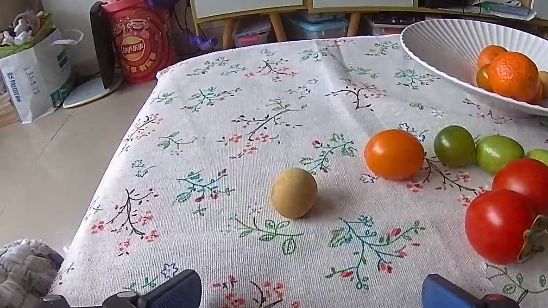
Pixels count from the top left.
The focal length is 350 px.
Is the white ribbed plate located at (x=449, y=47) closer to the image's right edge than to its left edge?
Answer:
yes
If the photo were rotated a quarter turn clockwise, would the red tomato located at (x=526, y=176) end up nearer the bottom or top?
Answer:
bottom
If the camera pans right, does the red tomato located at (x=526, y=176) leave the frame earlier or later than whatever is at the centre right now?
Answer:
later
